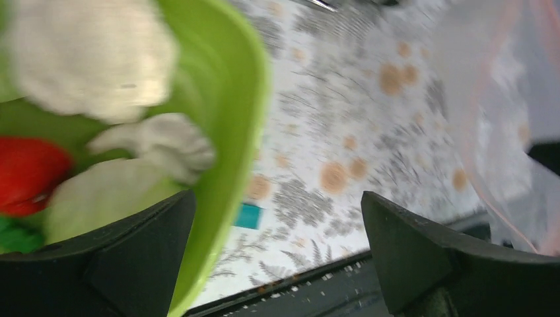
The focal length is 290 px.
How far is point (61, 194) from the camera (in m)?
0.197
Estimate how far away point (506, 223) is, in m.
0.542
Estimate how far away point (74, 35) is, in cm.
18.1
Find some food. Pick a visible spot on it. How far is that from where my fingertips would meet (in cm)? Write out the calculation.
Where the fingertips would meet: pixel (277, 197), depth: about 14.9 cm
Food: pixel (35, 163), depth: about 20.2 cm
Ahead = object depth - fingertip depth = 20.2 - 14.9 = 5.3 cm
Right of the fingertips: about -17.4 cm
Down from the fingertips: about -1.7 cm
Distance = sqrt(ahead^2 + right^2 + down^2) = sqrt(5.3^2 + (-17.4)^2 + (-1.7)^2) = 18.3 cm
